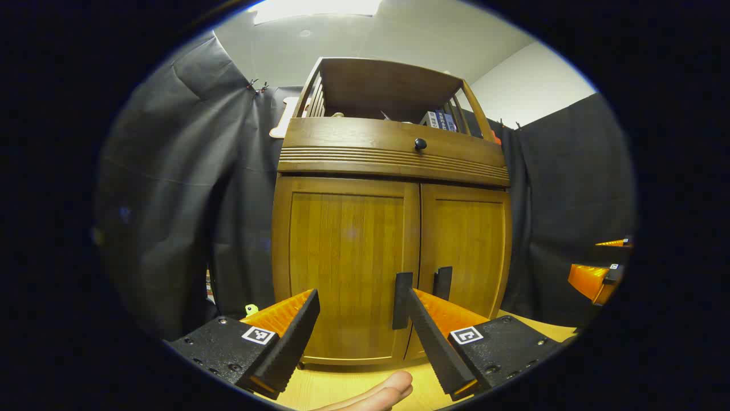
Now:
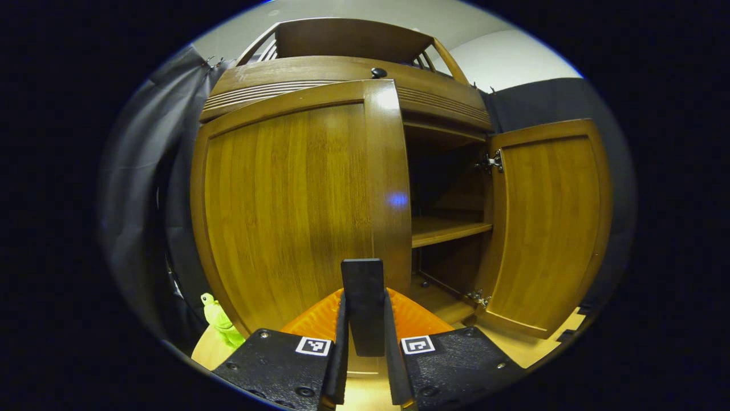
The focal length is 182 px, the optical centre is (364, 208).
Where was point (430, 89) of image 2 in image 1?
[460, 154]
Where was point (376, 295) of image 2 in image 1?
[411, 309]
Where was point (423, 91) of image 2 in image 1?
[454, 157]
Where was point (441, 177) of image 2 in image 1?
hidden
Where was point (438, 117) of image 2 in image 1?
[464, 181]
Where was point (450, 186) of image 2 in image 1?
hidden
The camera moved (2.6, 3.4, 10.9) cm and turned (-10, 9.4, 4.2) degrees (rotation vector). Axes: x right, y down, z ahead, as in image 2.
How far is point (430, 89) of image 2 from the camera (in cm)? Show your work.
In image 1: (460, 154)
Lens distortion: too large to triangulate
Estimated depth ≈ 26.1 cm
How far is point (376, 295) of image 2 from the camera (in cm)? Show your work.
In image 1: (411, 309)
Lens distortion: too large to triangulate
Estimated depth ≈ 12.1 cm
